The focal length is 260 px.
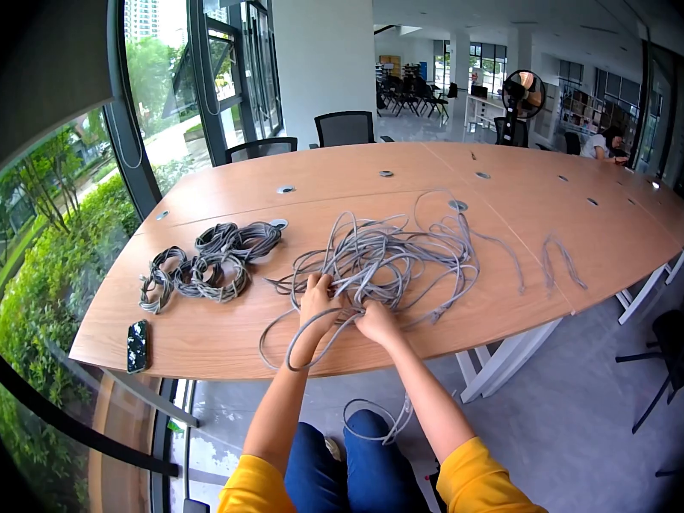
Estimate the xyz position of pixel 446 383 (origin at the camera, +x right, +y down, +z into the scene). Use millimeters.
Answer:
(494, 611, 1091)

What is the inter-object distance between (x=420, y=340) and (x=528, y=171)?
4.069ft

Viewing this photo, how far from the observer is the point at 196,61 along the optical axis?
4.959ft

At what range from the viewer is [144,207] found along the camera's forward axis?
101.8 centimetres

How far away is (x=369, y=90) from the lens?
1914mm

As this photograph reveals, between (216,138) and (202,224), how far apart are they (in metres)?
1.56

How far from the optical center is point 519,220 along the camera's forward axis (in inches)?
28.64

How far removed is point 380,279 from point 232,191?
0.78 metres

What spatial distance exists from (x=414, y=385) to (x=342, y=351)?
169mm

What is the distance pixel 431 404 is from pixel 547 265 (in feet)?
1.75

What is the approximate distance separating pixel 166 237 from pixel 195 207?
6.98 inches

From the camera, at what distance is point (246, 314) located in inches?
21.04

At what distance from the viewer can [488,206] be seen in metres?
0.80

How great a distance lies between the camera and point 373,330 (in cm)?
39.2

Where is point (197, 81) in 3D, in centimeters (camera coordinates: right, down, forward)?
(-135.4, -158.7, 175.4)

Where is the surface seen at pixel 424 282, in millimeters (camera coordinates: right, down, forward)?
(181, 56, 556)

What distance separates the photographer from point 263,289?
0.60m

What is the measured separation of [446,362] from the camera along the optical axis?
1072 millimetres
